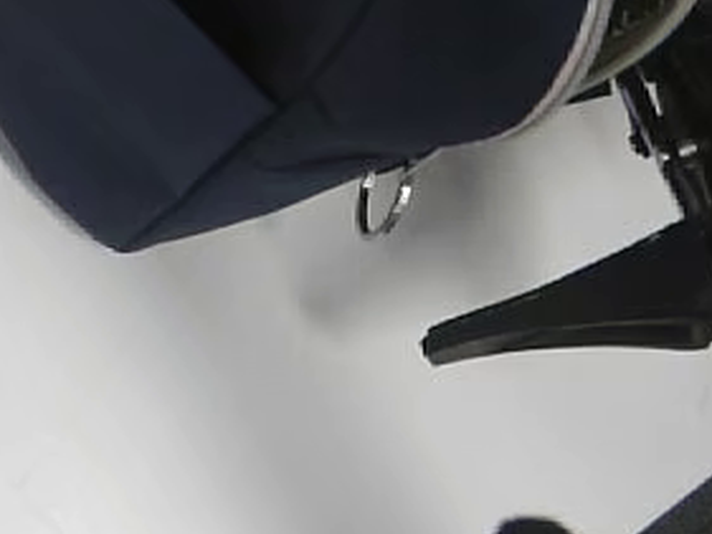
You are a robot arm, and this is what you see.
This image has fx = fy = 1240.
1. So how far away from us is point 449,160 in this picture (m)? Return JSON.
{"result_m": 0.383}
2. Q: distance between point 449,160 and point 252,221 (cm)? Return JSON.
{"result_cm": 6.6}
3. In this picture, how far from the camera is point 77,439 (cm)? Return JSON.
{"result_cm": 32.7}
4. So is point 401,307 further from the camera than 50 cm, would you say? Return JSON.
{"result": false}
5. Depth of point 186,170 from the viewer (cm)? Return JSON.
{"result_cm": 28.7}
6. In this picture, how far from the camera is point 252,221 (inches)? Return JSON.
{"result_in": 14.0}
